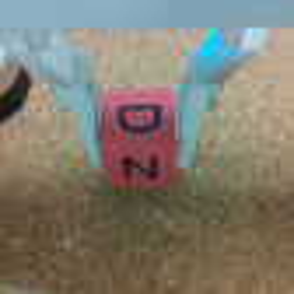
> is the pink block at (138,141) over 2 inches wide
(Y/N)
N.
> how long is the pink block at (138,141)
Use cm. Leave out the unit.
5
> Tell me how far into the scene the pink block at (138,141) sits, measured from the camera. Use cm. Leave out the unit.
17
